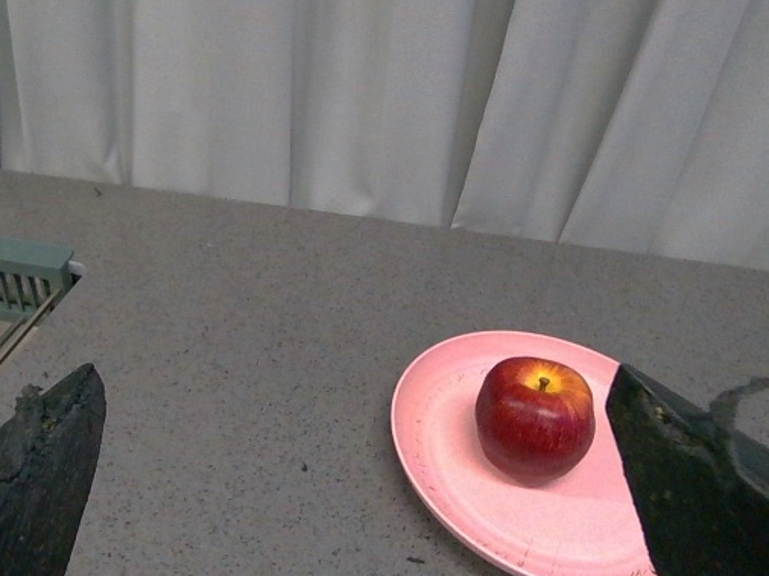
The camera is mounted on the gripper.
Question: Suppose the image is mirrored so that its top and bottom trade places. Is the apple then on the right or left side?
Answer: right

Question: Which way should the camera pan to push the apple further from the centre of the view, right or left?
Answer: left

